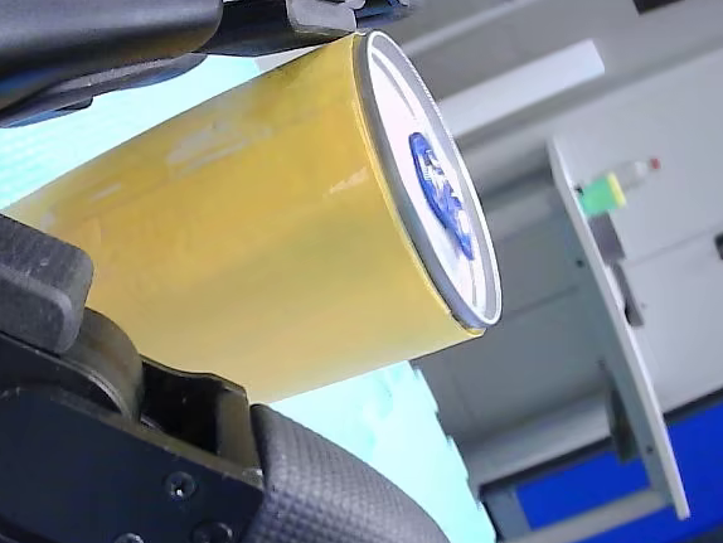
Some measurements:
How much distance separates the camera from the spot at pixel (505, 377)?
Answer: 2.09 m
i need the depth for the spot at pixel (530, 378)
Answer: 2.07 m
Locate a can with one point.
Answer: (238, 257)
